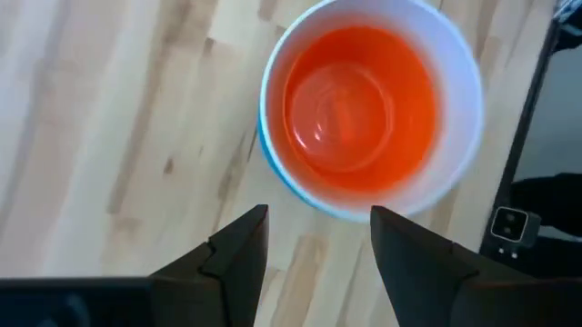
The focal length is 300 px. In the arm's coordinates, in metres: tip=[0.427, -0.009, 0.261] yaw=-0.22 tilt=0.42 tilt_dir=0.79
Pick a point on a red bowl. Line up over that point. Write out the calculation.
Red bowl: at (356, 108)
Going straight down, the gripper lands at: (254, 184)
Gap right in the picture ≈ 0.076 m
Gap up in the picture ≈ 0.070 m
Picture right, in the arm's axes = (cos(yaw), sin(yaw)) = (cos(-0.22), sin(-0.22)) = (0.976, -0.218)
Picture up, in the arm's axes = (-sin(yaw), cos(yaw)) = (0.218, 0.976)
Move = gap right * picture right + gap up * picture up = 0.076 * (0.976, -0.218) + 0.070 * (0.218, 0.976) = (0.089, 0.052) m
New position = tip + move = (0.427, -0.009) + (0.089, 0.052) = (0.516, 0.043) m
Distance to move = sqrt(0.089^2 + 0.052^2) = 0.103 m
Lined up already (within 0.02 m)? 0.103 >= 0.02, so no
